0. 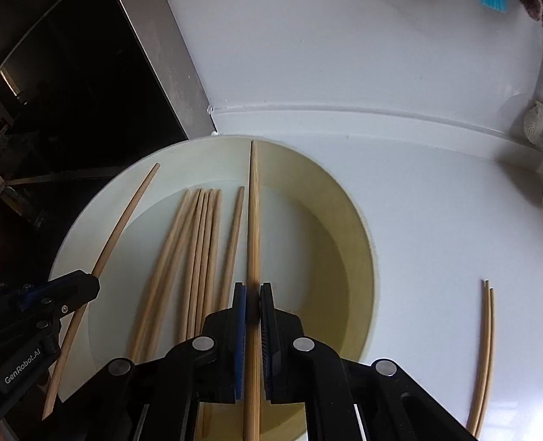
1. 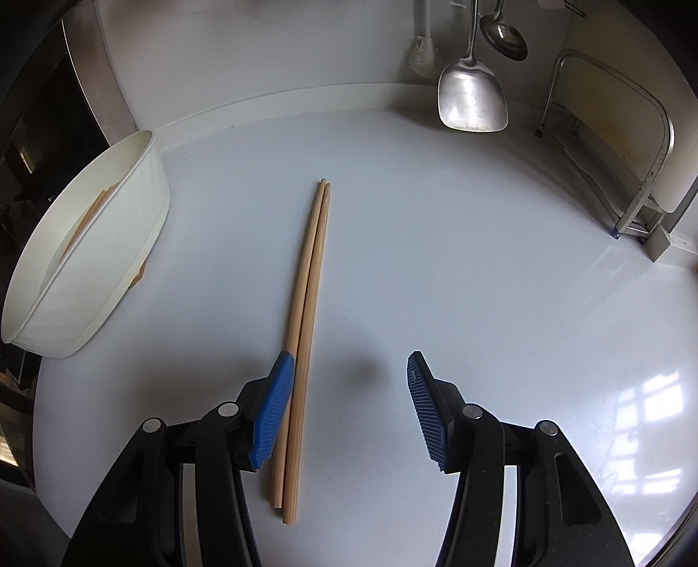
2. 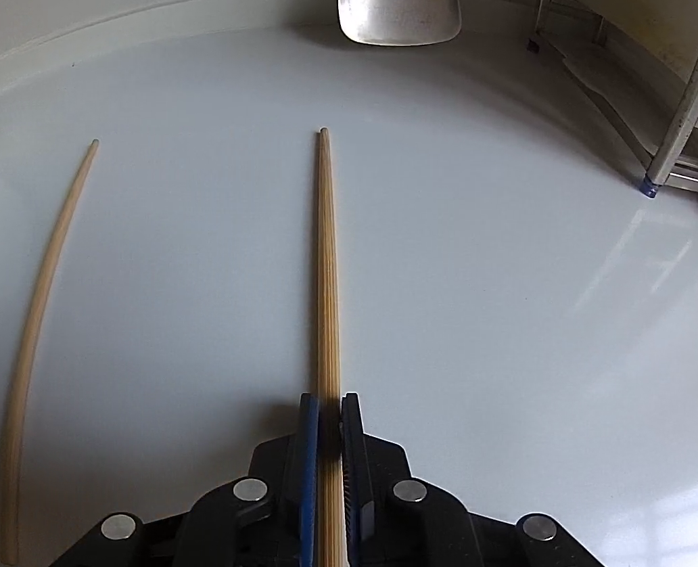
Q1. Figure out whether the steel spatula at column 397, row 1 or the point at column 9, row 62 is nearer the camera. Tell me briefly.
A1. The steel spatula at column 397, row 1.

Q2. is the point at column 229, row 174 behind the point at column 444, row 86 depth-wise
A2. No

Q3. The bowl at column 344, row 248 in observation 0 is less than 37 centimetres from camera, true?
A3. Yes

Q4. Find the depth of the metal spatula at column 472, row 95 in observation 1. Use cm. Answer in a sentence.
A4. I'd say 21.6 centimetres.

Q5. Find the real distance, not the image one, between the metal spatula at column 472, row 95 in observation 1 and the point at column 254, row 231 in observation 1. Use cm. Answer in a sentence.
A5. They're about 27.6 centimetres apart.

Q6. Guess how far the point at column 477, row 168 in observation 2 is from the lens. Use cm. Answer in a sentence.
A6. I'd estimate 20.3 centimetres.

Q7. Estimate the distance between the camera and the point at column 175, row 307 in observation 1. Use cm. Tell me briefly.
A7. 16.6 centimetres, roughly.

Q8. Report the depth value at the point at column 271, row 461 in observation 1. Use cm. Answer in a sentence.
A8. I'd say 11.5 centimetres.

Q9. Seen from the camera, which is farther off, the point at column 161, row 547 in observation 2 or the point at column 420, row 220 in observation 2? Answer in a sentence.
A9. The point at column 420, row 220 in observation 2 lies farther out.

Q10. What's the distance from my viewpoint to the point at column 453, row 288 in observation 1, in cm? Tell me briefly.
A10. Around 16.0 centimetres.

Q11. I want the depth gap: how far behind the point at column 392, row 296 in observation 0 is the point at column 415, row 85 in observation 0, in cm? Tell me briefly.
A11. About 4.4 centimetres further away.

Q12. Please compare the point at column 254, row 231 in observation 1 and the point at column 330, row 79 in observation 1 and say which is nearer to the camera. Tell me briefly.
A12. The point at column 254, row 231 in observation 1.

